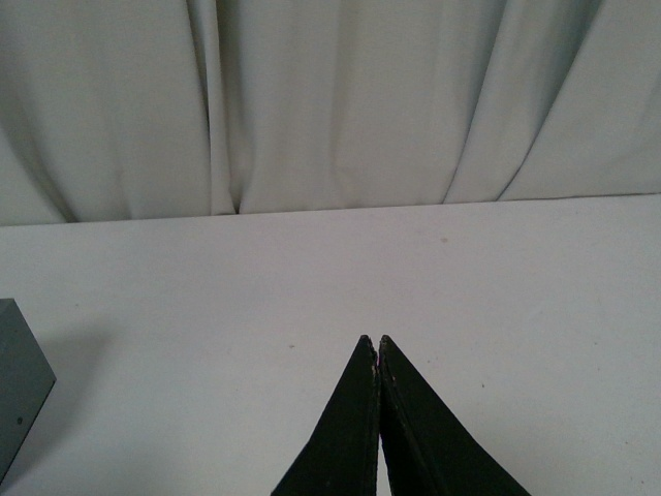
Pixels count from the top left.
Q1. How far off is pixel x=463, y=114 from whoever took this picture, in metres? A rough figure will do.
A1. About 0.49 metres

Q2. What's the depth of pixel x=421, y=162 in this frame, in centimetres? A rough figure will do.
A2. About 52 centimetres

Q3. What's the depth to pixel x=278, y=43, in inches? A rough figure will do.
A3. About 16 inches

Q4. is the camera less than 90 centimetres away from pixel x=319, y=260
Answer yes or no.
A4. Yes

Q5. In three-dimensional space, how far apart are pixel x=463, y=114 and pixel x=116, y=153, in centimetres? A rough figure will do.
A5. About 41 centimetres

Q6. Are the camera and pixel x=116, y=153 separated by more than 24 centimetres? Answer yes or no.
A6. Yes

